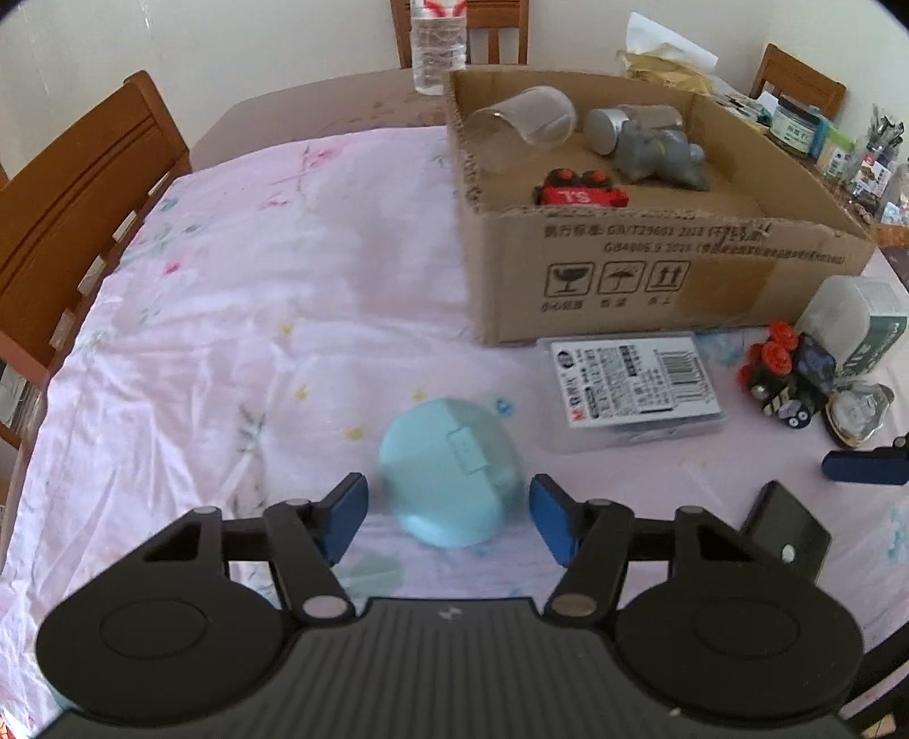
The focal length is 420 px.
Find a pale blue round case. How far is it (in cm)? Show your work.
Location: (449, 463)
Opposite edges: (387, 497), (515, 449)
Apparent size = sqrt((515 - 387)**2 + (497 - 449)**2) = 137 px
Real size ~ 4.7 cm
Depth = focal length * real size / apparent size = 420 * 4.7 / 137 = 14.4 cm
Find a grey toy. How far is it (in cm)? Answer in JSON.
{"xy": [664, 155], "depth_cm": 24.4}
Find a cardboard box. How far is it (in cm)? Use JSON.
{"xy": [743, 252], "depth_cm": 15.2}
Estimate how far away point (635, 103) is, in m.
0.299
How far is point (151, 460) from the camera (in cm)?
16.6
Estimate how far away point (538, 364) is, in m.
0.195
